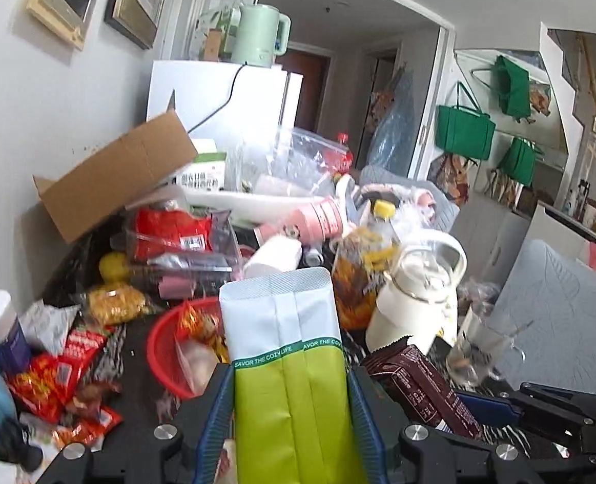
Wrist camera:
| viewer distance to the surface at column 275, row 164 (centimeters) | 70.9 |
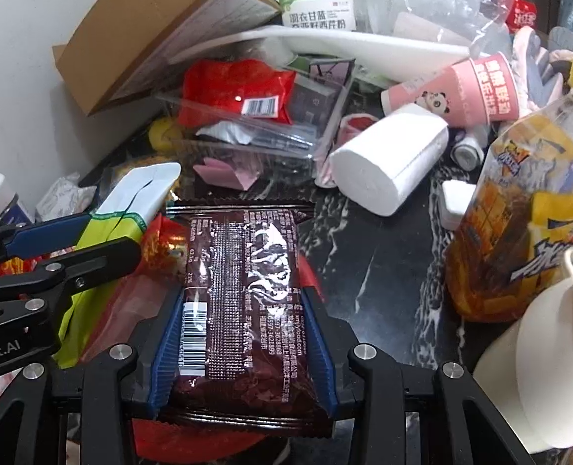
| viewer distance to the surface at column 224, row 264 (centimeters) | 11.4 |
